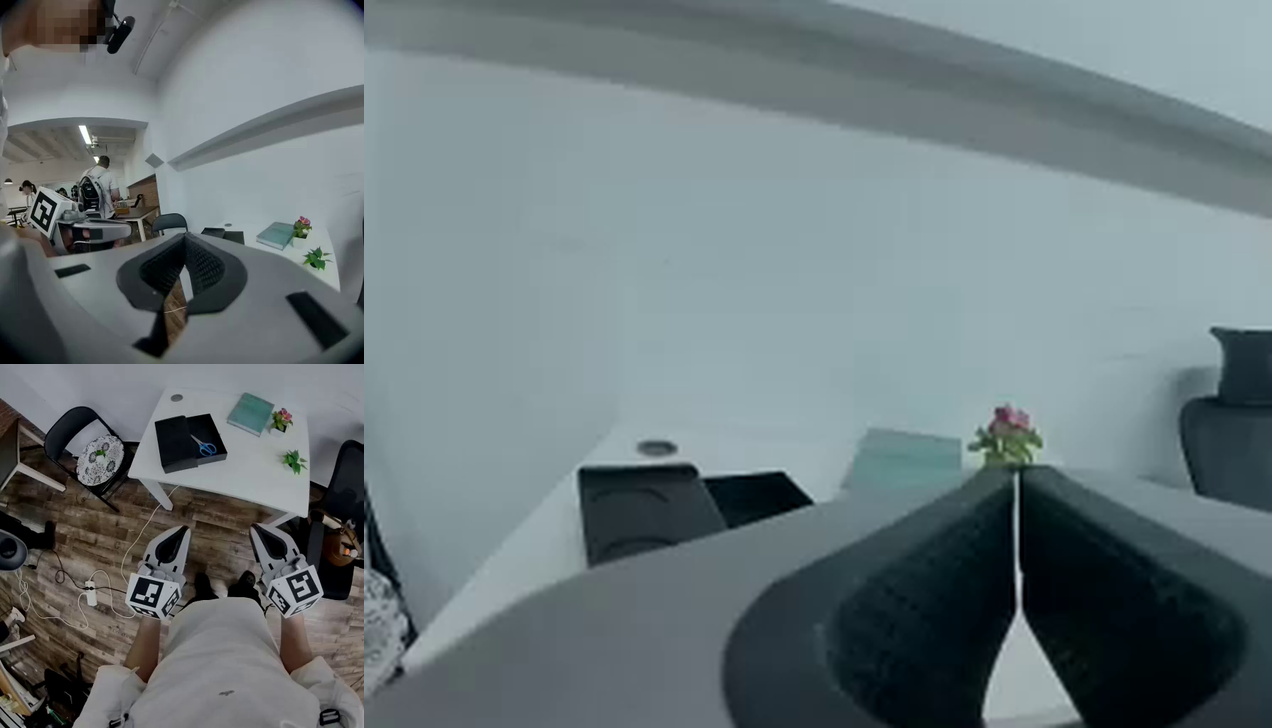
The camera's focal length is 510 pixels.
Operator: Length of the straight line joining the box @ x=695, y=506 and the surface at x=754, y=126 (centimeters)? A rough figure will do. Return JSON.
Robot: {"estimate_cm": 58}
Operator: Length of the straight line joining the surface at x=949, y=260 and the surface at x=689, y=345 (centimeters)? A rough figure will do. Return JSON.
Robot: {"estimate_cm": 47}
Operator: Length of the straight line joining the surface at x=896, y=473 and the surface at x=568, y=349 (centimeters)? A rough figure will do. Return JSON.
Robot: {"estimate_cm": 58}
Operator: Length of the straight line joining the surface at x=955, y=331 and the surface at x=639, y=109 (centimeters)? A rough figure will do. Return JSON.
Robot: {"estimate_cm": 67}
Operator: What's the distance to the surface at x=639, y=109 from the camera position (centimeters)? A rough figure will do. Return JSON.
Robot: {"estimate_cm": 81}
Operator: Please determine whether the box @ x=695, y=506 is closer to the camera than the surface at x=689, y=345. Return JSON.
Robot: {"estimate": true}
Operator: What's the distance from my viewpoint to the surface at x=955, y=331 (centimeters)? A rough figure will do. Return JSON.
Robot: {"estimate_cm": 90}
